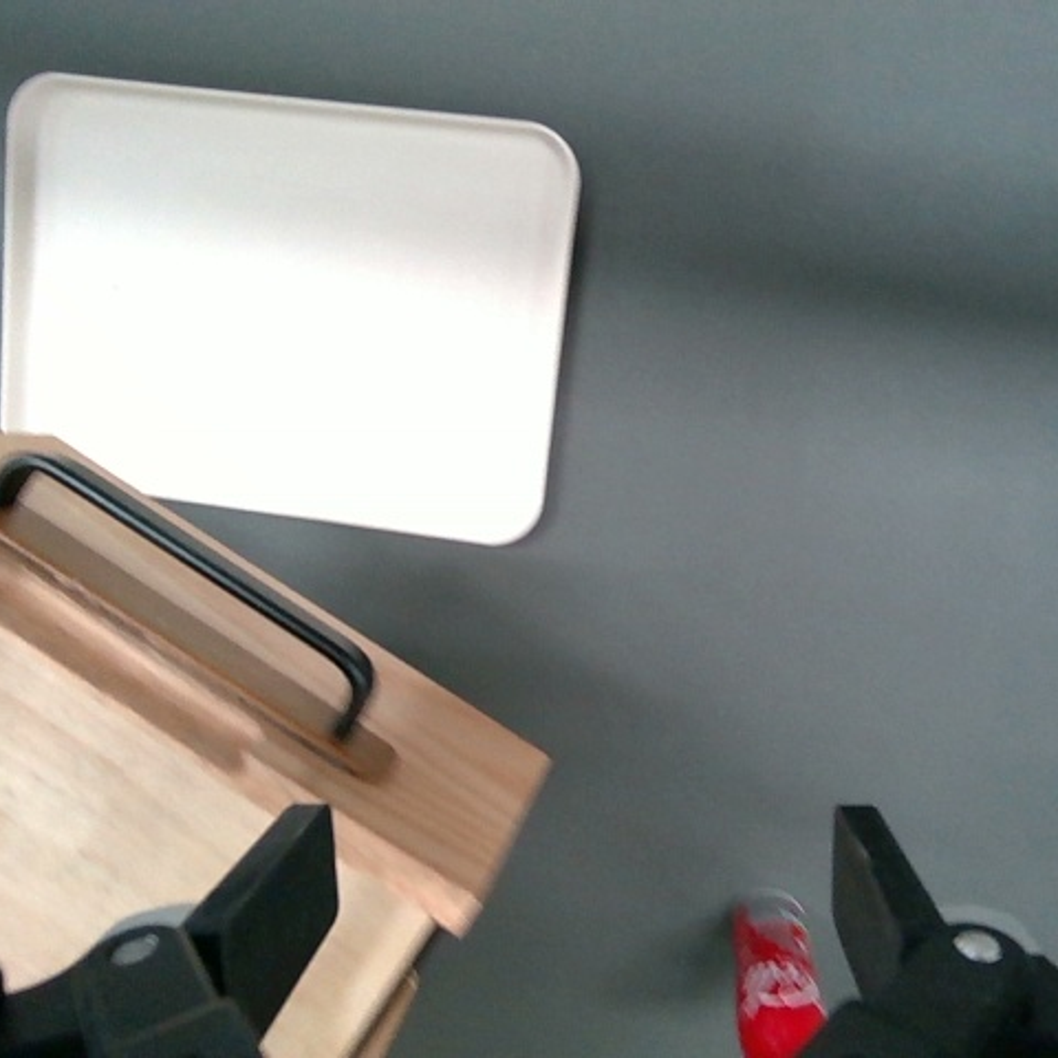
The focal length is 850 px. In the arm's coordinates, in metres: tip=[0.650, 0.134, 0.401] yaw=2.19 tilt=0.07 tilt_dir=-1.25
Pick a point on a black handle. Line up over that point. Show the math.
Black handle: at (12, 474)
Where the gripper would land: (660, 541)
Offset right in the image ~ -0.231 m
Offset up in the image ~ 0.062 m
Image right, in the arm's axes = (cos(yaw), sin(yaw)) = (cos(2.19), sin(2.19)) = (-0.580, 0.814)
Image up, in the arm's axes = (-sin(yaw), cos(yaw)) = (-0.814, -0.580)
Move = offset right * image right + offset up * image up = -0.231 * (-0.580, 0.814) + 0.062 * (-0.814, -0.580) = (0.084, -0.224) m
New position = tip + move = (0.650, 0.134) + (0.084, -0.224) = (0.734, -0.090) m
Distance to move = sqrt(0.084**2 + (-0.224)**2) = 0.239 m
Already lined up (within 0.02 m)? 0.239 >= 0.02, so no
